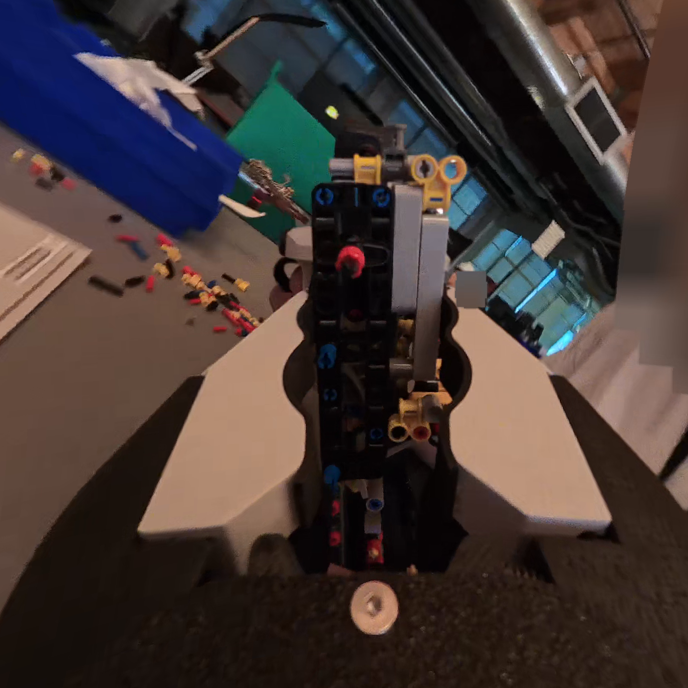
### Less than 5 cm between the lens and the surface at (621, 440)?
No.

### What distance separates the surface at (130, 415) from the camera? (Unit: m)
0.260 m.

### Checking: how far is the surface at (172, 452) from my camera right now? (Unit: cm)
7.8 cm.

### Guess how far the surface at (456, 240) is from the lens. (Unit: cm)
131.8 cm.

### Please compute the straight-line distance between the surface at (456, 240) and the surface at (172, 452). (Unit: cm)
136.1 cm.

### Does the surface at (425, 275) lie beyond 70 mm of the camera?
Yes.

